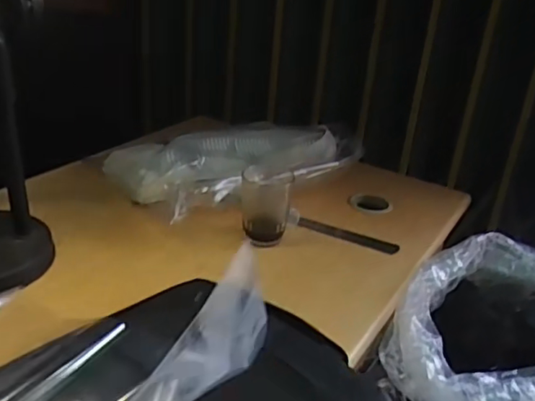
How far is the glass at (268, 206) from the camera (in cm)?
75.9
